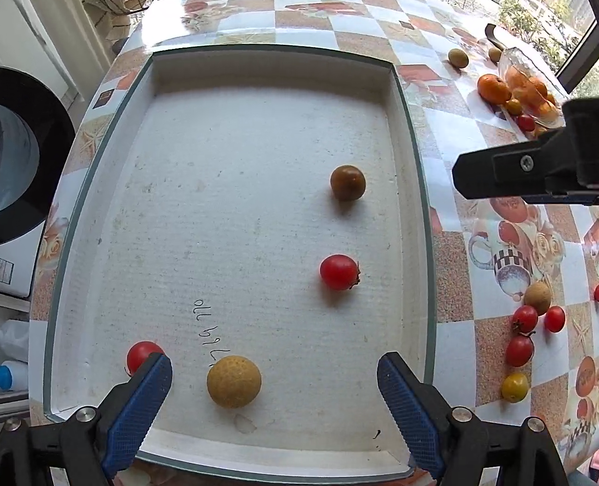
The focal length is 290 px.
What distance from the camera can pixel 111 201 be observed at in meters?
0.17

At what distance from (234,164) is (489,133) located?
253 millimetres

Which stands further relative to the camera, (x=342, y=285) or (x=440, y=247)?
(x=440, y=247)

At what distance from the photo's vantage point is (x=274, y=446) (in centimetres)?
13.1

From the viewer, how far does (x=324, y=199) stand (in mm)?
184

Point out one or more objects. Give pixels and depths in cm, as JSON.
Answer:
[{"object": "tray", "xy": [417, 219], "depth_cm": 16.2}, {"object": "yellow fruit", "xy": [234, 381], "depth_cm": 12.2}]

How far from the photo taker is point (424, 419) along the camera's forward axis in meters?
0.07

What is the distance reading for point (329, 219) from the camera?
0.588 ft

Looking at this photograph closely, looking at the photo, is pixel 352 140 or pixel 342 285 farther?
pixel 352 140

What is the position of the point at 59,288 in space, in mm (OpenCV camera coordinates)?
(-138, 23, 123)

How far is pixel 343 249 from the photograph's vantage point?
0.569ft

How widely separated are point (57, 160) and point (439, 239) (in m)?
0.64

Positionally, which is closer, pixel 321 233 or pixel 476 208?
pixel 321 233

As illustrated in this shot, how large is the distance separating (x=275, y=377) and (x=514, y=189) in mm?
145

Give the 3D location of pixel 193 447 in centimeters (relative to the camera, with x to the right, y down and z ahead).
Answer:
(-5.7, 11.2, 12.1)

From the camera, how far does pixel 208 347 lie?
0.480ft

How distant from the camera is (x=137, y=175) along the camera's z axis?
183 mm

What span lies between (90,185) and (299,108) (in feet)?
0.53
